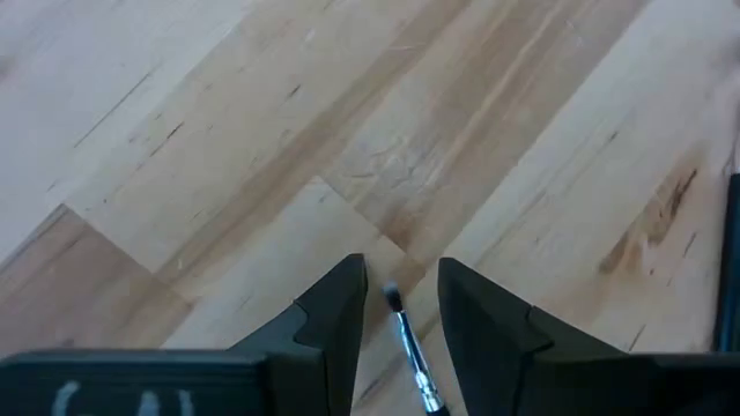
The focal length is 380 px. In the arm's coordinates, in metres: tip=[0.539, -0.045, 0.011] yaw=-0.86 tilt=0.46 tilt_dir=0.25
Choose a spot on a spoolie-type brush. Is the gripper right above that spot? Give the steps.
Spoolie-type brush: pixel (391, 292)
Where the gripper would land: (406, 276)
Error right in the image ≈ -0.006 m
Error up in the image ≈ -0.003 m
Image right, in the arm's axes = (cos(yaw), sin(yaw)) = (cos(-0.86), sin(-0.86)) = (0.652, -0.758)
Image up, in the arm's axes = (-sin(yaw), cos(yaw)) = (0.758, 0.652)
Move = error right × image right + error up × image up = -0.006 × (0.652, -0.758) + (-0.003) × (0.758, 0.652) = (-0.006, 0.003) m
Goal = tip + move = (0.539, -0.045) + (-0.006, 0.003) = (0.533, -0.042) m
Distance to move = √((-0.006)² + 0.003²) = 0.007 m
Lined up (within 0.02 m)? 0.007 < 0.02, so yes
